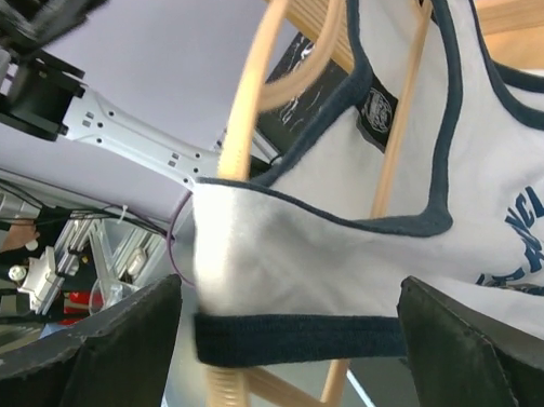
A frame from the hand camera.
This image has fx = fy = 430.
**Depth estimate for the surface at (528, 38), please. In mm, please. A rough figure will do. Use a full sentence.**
The distance from the camera to the surface at (528, 38) is 466 mm.

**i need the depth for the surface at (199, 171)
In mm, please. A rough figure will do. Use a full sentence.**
The distance from the camera to the surface at (199, 171) is 538 mm.

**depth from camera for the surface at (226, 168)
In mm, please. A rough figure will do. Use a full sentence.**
In camera coordinates, the surface at (226, 168) has a depth of 144 mm.

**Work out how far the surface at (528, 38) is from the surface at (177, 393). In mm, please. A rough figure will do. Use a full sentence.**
The real-world distance between the surface at (528, 38) and the surface at (177, 393) is approximately 729 mm.

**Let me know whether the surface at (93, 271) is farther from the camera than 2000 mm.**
No.

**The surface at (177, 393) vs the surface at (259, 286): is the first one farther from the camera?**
Yes.

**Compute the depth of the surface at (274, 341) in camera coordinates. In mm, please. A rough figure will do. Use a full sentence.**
The estimated depth of the surface at (274, 341) from the camera is 135 mm.

